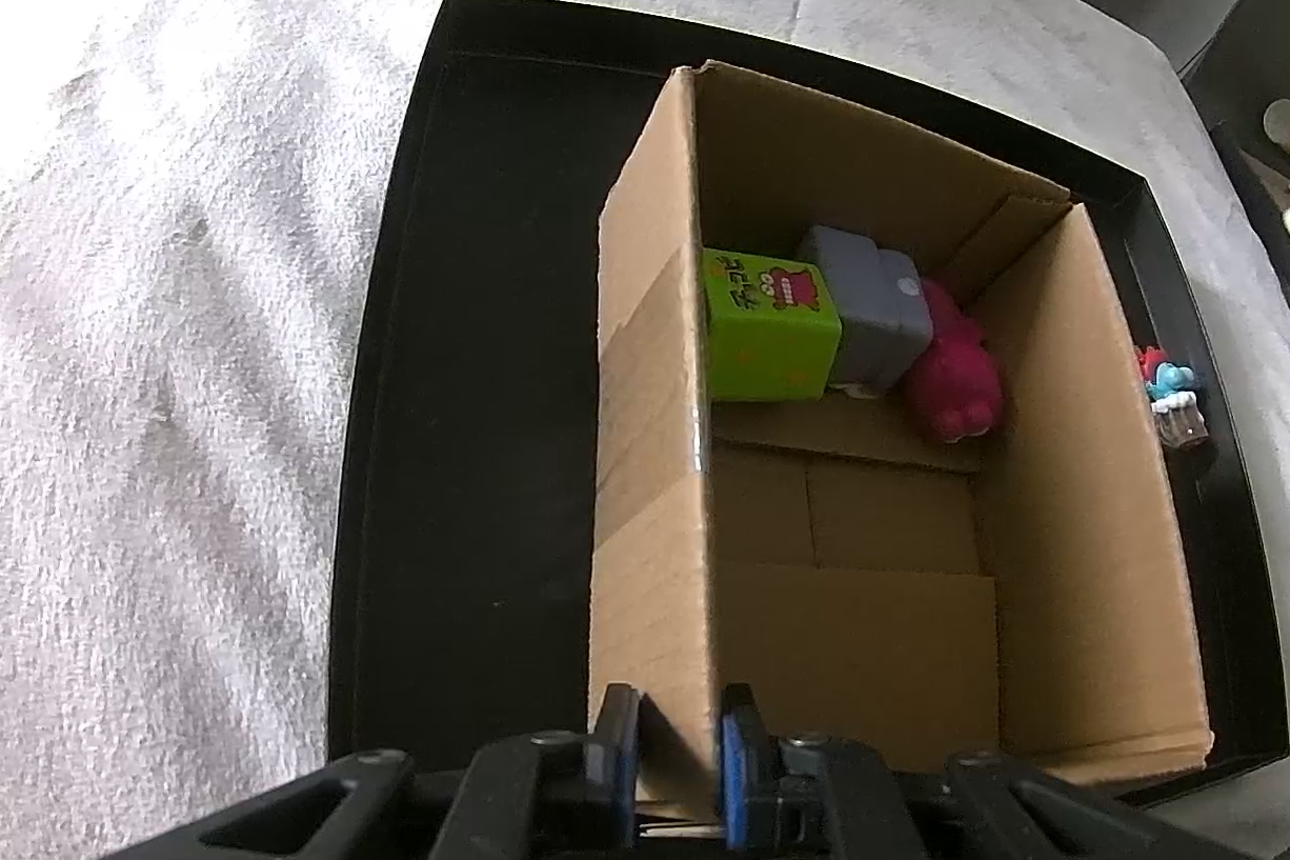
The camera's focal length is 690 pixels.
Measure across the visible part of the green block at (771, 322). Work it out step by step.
Physical size ≈ 4.7 cm
Edges: (771, 258), (771, 400)
Apparent size = 400 - 258 = 142 px
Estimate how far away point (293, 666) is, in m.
0.182
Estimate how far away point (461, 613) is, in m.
0.202
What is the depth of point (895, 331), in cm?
21.5
